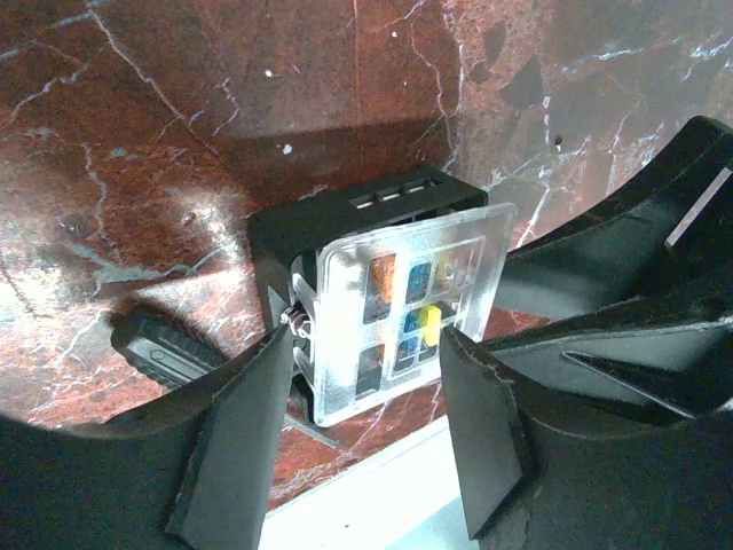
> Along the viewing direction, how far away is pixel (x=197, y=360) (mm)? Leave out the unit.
154
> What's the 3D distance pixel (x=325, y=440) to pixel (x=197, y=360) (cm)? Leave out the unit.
10.6
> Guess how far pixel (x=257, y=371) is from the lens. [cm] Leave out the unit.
10.6
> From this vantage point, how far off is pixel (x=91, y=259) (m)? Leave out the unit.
0.132
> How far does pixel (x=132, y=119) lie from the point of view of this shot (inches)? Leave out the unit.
4.8
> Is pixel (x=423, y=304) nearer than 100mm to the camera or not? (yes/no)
no
